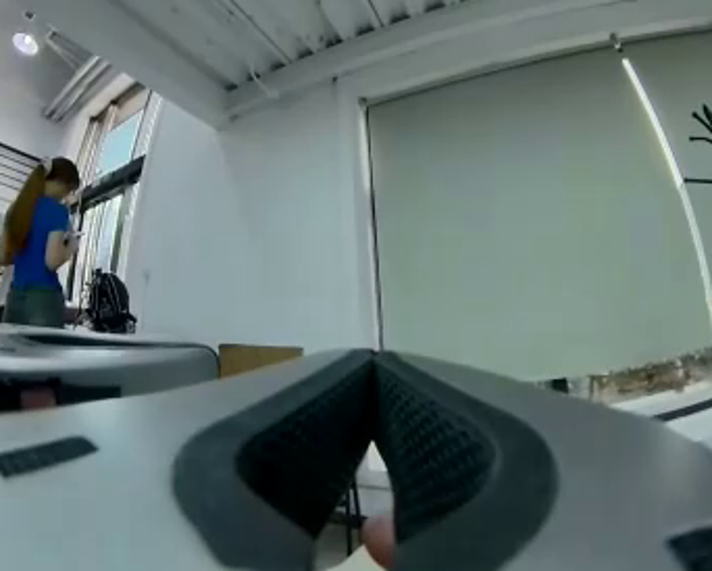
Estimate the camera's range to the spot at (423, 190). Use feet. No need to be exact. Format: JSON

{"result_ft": 6}

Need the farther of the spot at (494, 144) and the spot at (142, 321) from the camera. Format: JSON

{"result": "spot at (142, 321)"}

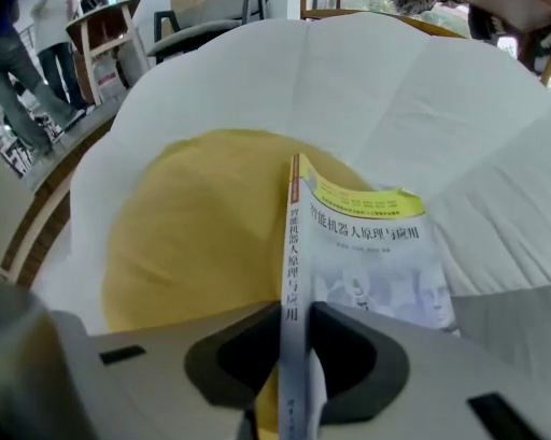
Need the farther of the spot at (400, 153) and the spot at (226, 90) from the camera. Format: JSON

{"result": "spot at (226, 90)"}

